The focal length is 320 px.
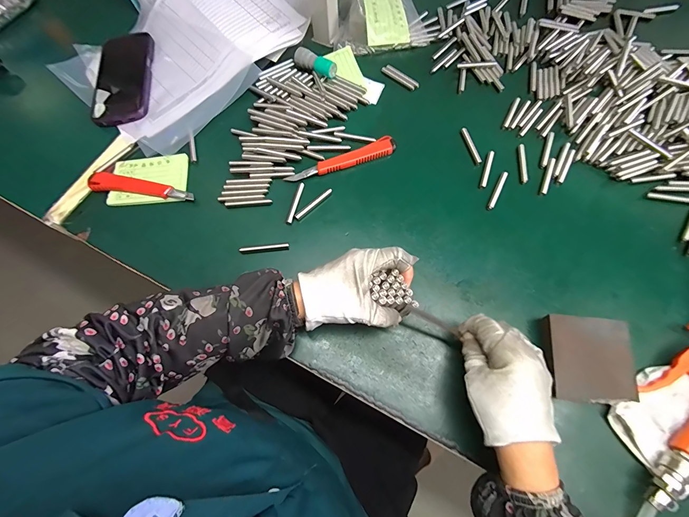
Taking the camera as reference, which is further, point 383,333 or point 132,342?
point 383,333

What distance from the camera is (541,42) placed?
0.496m

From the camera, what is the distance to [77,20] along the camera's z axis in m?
0.625

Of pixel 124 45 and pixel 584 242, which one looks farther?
pixel 124 45

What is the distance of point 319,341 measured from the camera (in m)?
0.350

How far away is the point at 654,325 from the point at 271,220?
17.83 inches

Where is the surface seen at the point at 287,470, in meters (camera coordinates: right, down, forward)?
(-0.047, 0.174, 0.263)

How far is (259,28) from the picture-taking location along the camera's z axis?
1.596 ft

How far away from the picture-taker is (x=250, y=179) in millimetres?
419

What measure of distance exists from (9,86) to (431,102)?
0.683 m

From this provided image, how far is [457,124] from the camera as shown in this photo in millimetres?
449

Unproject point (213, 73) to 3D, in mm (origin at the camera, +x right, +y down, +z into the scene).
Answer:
(-191, -271, 470)

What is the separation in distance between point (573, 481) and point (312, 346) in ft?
0.916

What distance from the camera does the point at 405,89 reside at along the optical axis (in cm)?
47.7

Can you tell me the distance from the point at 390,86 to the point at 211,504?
0.517m

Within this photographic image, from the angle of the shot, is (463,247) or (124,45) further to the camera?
(124,45)

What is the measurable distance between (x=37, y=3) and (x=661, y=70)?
102.8 centimetres

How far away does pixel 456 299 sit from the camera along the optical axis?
36.4cm

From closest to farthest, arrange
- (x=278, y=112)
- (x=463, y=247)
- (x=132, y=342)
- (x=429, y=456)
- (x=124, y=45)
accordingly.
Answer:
(x=132, y=342)
(x=463, y=247)
(x=278, y=112)
(x=124, y=45)
(x=429, y=456)

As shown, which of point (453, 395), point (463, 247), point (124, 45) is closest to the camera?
point (453, 395)

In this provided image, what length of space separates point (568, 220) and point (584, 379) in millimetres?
194

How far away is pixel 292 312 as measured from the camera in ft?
0.999

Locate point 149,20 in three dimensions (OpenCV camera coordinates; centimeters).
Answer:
(-32.0, -39.1, 52.8)
